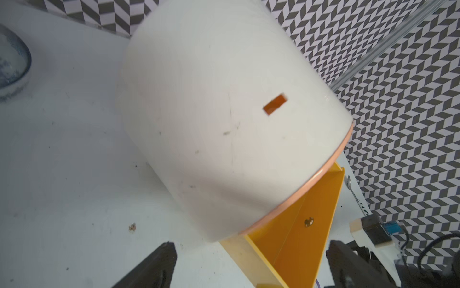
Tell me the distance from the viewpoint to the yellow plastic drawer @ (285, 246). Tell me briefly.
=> Depth: 23.8 cm.
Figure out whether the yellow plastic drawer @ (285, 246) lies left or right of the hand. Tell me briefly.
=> That's right.
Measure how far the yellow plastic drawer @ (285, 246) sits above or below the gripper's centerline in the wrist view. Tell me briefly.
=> Just 13.4 cm down.
